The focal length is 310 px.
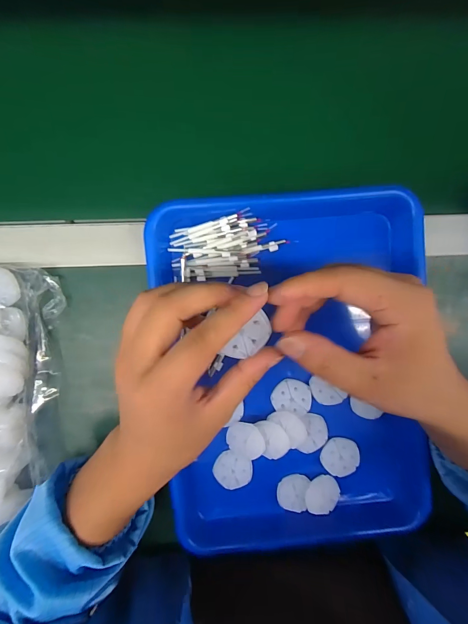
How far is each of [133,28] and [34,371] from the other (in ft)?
2.177

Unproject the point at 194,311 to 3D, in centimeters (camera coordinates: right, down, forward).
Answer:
(-2.4, 0.0, 18.9)

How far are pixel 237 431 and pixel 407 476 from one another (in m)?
0.173

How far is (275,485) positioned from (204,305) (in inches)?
8.89

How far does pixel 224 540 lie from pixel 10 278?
32.0 centimetres

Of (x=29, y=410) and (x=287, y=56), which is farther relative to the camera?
(x=287, y=56)

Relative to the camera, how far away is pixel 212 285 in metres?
0.196

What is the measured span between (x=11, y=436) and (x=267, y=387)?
0.238 metres

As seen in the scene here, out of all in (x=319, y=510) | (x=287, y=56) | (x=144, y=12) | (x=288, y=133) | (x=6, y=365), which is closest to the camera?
(x=6, y=365)

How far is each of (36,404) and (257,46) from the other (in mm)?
769

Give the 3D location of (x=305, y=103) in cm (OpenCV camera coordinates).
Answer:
(15.9, -46.6, 69.5)

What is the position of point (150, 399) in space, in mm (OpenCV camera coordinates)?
(-50, 52, 184)

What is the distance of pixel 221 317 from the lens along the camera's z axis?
0.176 metres

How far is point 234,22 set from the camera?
62.4 cm

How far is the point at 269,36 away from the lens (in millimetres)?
637

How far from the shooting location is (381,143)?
0.744m

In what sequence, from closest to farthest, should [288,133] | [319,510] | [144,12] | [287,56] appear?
[319,510] < [144,12] < [287,56] < [288,133]

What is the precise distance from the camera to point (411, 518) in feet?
0.985

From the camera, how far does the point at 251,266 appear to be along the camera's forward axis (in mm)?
295

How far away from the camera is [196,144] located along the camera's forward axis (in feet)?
2.364

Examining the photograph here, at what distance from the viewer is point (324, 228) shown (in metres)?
0.295

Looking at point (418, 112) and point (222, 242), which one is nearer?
point (222, 242)
